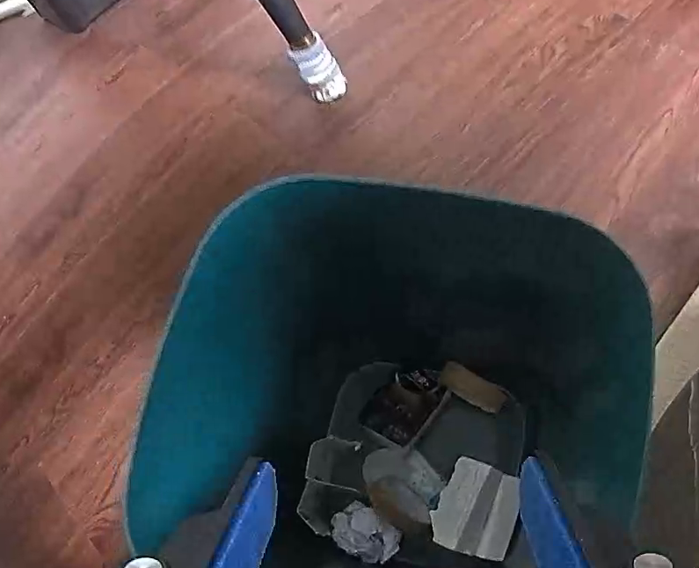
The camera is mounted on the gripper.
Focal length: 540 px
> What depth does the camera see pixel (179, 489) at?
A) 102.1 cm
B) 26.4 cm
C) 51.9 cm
B
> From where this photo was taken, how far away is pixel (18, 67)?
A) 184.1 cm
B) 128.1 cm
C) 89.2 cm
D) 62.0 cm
C
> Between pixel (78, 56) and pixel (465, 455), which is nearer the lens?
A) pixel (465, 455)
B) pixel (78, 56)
A
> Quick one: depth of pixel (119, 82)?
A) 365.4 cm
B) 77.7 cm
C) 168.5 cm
B
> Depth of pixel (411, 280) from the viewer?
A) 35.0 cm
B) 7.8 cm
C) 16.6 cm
A
